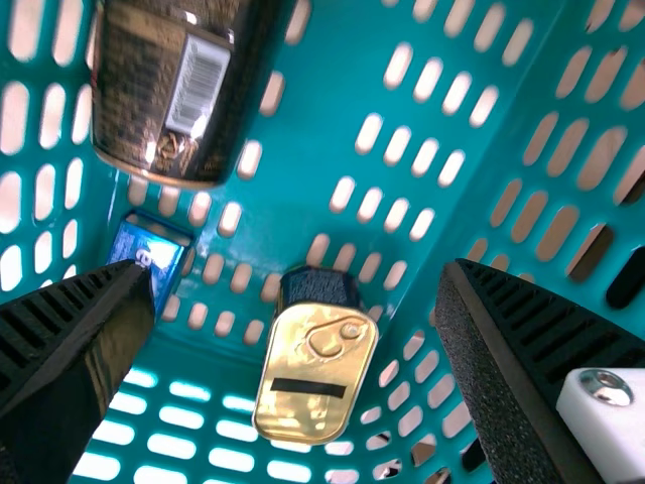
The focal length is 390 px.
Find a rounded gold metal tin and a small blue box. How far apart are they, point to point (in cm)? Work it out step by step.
Rounded gold metal tin: pixel (314, 374), depth ≈ 21.8 cm
Small blue box: pixel (152, 251), depth ≈ 21.4 cm
Difference across the image ≈ 11.2 cm
Depth difference = 21.8 - 21.4 = 0.4 cm
Distance = √(difference across the image² + depth difference²) = √(11.2² + 0.4²) = 11.2 cm
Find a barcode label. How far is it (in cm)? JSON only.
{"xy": [199, 87], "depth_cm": 14.2}
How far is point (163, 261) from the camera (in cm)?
21.6
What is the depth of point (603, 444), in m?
0.056
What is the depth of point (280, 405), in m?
0.225
